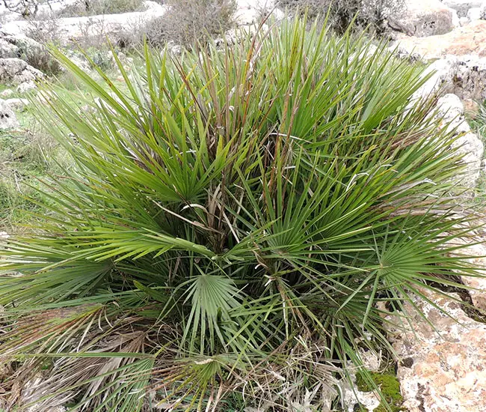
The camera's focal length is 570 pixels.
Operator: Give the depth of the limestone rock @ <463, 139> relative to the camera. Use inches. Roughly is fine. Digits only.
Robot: 89
